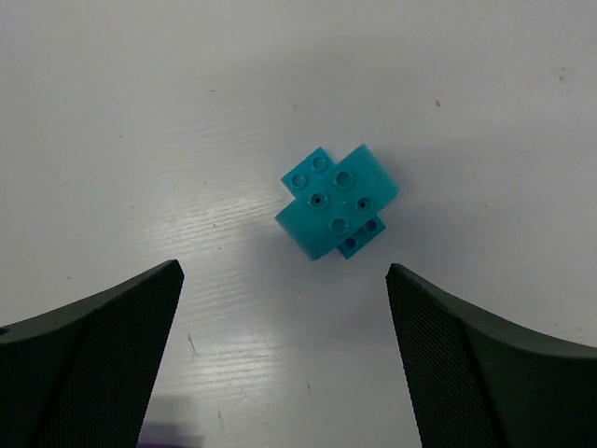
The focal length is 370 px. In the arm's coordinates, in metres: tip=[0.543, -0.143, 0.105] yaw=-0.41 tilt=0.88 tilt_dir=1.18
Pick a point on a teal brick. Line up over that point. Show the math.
Teal brick: at (339, 203)
Going straight down, the gripper lands at: (292, 252)
Gap right in the picture ≈ 0.025 m
Gap up in the picture ≈ 0.030 m
Picture right, in the arm's axes = (cos(yaw), sin(yaw)) = (cos(-0.41), sin(-0.41)) = (0.917, -0.399)
Picture up, in the arm's axes = (-sin(yaw), cos(yaw)) = (0.399, 0.917)
Move = gap right × picture right + gap up × picture up = 0.025 × (0.917, -0.399) + 0.030 × (0.399, 0.917) = (0.035, 0.018) m
New position = tip + move = (0.543, -0.143) + (0.035, 0.018) = (0.578, -0.125) m
Distance to move = √(0.035² + 0.018²) = 0.039 m
Lined up before the move (within 0.02 m)? 0.039 ≥ 0.02, so no
